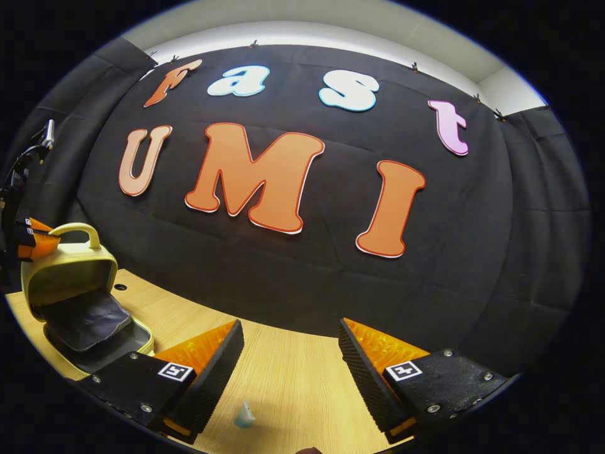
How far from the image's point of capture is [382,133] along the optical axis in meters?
0.52

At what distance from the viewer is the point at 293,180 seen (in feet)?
1.73

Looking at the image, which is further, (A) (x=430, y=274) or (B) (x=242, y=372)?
(A) (x=430, y=274)

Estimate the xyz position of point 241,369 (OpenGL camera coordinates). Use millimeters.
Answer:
(-148, -407, -376)

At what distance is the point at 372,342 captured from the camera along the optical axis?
0.10 metres

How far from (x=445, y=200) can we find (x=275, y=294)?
0.63 meters

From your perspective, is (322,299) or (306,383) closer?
(306,383)

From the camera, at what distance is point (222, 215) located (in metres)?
0.55

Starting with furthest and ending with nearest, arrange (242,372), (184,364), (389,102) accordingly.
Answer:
(389,102)
(242,372)
(184,364)

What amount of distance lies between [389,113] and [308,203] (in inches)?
17.30

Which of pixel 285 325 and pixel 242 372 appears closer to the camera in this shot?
pixel 242 372

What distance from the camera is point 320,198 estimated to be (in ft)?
1.74

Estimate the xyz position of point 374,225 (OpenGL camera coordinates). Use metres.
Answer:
(0.198, 0.006, -0.533)

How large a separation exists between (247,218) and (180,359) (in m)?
0.49

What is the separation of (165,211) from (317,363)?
722 millimetres

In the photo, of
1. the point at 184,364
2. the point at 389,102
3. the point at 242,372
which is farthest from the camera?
the point at 389,102

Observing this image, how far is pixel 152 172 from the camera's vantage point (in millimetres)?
550

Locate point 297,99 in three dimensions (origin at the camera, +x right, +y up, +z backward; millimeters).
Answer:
(-7, 463, -530)

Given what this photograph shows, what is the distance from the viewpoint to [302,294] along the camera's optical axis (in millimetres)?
576

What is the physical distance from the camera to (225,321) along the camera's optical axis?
576mm

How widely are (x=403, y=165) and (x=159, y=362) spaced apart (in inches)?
25.69

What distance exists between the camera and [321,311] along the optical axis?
0.59 metres

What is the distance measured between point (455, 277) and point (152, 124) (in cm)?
130.7
